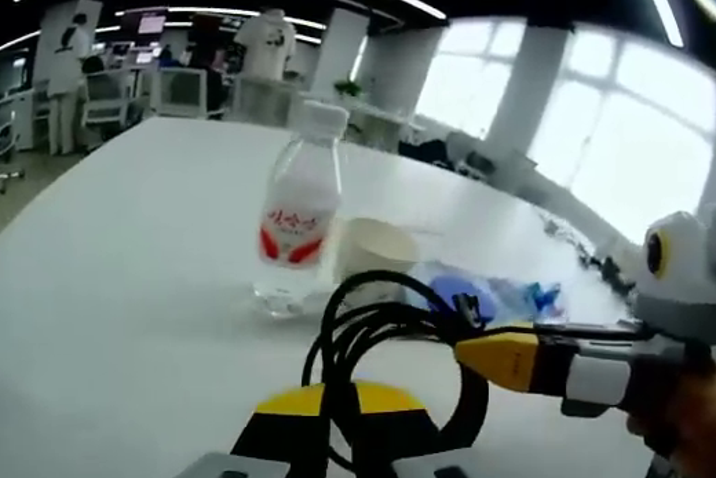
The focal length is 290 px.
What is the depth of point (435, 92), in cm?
354.8
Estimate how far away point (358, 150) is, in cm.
91.2
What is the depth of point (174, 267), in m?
0.27
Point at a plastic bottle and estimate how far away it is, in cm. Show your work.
Pixel: (303, 199)
Endpoints: (266, 201), (332, 218)
Apparent size = √((332 − 266)² + (218 − 201)²) = 68 px
Real size ≈ 4.8 cm
Distance = focal length × real size / apparent size = 290 × 4.8 / 68 = 20.5 cm
